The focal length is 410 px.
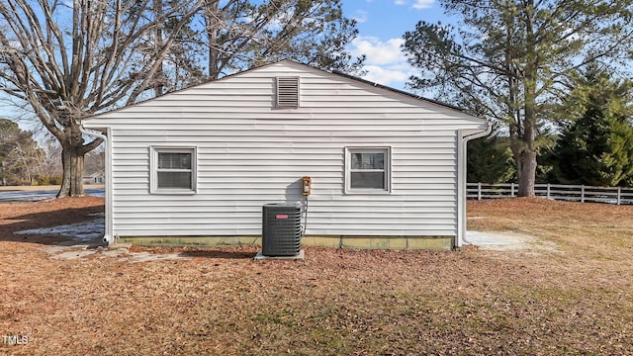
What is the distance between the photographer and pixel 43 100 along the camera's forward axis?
16875mm

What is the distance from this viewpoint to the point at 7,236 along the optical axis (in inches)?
362

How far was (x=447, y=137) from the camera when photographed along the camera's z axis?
7.86m

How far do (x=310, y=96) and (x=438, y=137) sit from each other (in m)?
2.59

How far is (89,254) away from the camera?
7305mm

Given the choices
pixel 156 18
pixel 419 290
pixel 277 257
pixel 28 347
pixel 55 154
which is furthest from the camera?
pixel 55 154

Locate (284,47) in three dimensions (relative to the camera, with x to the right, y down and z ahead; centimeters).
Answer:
(-141, -572, 1811)

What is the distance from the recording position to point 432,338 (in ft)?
12.2

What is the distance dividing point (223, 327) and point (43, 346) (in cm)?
151

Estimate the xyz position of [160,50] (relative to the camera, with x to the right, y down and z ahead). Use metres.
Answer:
(-6.32, -5.16, 16.70)

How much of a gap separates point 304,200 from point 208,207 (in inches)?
73.0

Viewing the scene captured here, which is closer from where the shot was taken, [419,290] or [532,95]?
[419,290]

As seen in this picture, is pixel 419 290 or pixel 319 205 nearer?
pixel 419 290

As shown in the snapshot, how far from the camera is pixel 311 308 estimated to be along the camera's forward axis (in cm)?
453

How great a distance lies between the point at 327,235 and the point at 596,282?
4.33 m

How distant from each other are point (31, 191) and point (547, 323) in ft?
109

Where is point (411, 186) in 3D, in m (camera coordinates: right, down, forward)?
(1.83, 0.16, 7.91)

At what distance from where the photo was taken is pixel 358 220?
7.93m

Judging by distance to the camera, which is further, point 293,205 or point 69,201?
point 69,201

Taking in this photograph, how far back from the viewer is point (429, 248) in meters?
7.91

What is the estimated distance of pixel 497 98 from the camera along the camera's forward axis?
17641 mm

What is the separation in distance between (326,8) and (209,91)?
12699mm

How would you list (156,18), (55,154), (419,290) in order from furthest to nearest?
(55,154) → (156,18) → (419,290)
